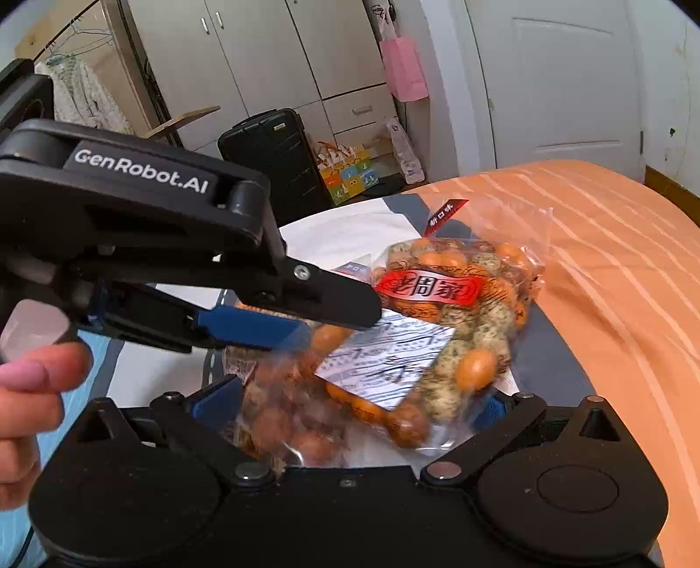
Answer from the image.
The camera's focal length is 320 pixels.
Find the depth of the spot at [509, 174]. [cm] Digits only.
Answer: 28.8
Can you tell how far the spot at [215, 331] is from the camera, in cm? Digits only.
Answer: 14.8
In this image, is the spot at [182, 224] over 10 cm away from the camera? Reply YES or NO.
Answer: NO
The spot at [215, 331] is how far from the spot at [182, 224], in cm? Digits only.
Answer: 8.1
